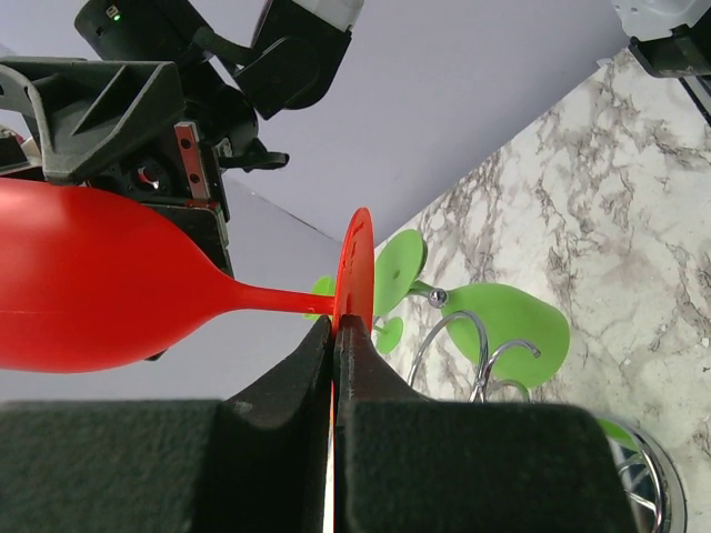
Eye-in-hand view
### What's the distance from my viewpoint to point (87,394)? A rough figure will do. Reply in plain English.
The estimated depth of point (87,394) from the camera is 65 cm.

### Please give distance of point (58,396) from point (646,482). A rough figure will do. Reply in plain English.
Measured in 3D, the distance from point (58,396) to point (646,482) is 73 cm.

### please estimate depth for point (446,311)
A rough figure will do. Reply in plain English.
Point (446,311) is at a depth of 36 cm.

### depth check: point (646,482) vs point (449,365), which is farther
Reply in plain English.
In this photo, of point (646,482) and point (449,365), the more distant one is point (449,365).

